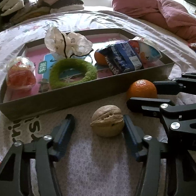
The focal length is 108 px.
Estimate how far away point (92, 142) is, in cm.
10.2
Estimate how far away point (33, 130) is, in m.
0.11
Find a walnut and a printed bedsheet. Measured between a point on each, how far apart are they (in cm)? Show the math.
Walnut: pixel (107, 121), depth ≈ 9.5 cm
Printed bedsheet: pixel (100, 161), depth ≈ 8.9 cm
Gap across the image ≈ 4.2 cm
Depth gap = 9.5 - 8.9 = 0.6 cm
Distance = √(gap across the image² + depth gap²) = √(4.2² + 0.6²) = 4.2 cm
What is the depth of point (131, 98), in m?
0.12
